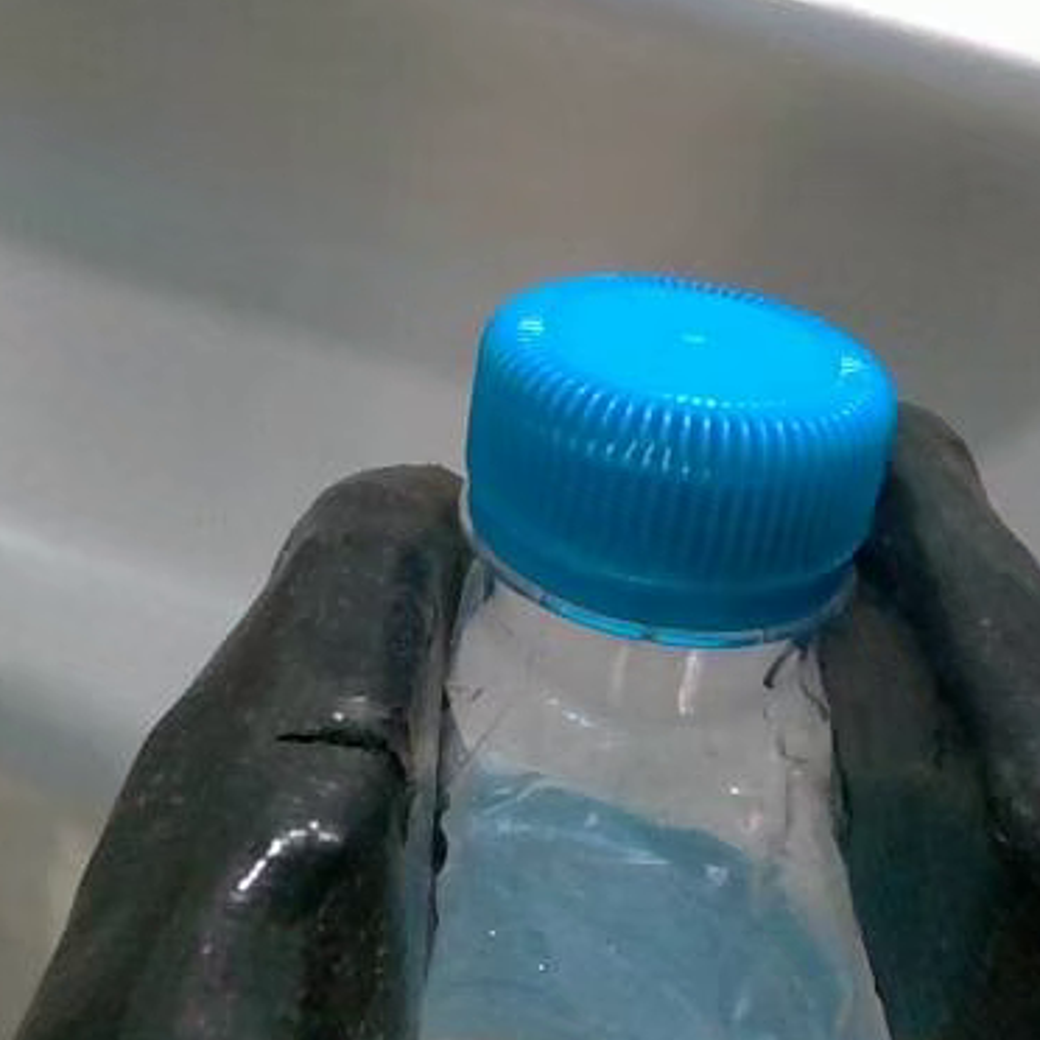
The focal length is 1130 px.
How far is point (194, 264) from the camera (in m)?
0.219
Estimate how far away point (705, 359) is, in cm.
7.4
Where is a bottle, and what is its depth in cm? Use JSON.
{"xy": [599, 786], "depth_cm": 7.8}
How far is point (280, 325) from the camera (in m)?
0.222
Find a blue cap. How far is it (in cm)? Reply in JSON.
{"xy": [680, 440], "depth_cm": 6.7}
